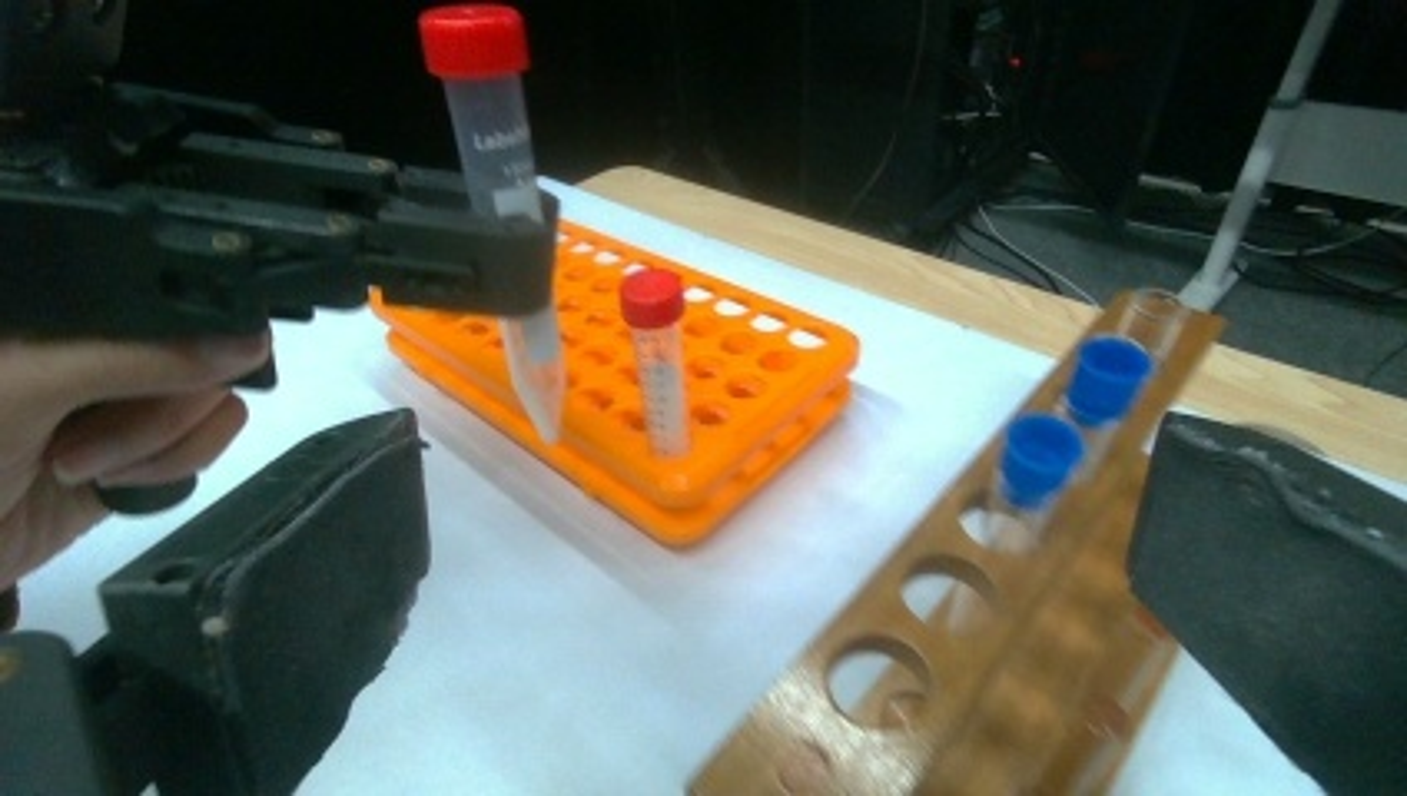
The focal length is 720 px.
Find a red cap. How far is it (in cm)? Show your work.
Position in the image: (472, 34)
Edges: (423, 41), (525, 41)
Apparent span = 525 - 423 = 102 px
Actual span ~ 2.0 cm
Distance from the camera = focal length * actual span / apparent span = 720 * 2.0 / 102 = 14.1 cm
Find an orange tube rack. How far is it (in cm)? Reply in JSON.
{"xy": [768, 356], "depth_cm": 32.0}
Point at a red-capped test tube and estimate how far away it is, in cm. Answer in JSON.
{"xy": [652, 290], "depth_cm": 22.8}
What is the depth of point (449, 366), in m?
0.354
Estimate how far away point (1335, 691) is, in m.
0.064
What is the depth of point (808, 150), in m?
1.607
